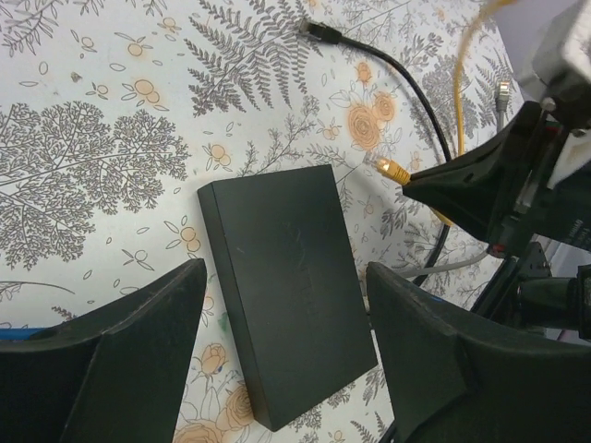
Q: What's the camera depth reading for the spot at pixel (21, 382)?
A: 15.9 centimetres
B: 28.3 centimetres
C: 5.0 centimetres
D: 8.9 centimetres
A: C
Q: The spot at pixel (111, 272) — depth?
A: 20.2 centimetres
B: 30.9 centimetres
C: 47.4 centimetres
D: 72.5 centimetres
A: A
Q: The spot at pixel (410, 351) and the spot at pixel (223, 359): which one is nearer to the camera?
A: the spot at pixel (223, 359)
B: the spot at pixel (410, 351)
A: B
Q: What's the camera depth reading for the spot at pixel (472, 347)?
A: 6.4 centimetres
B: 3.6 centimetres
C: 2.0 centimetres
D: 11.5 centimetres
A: A
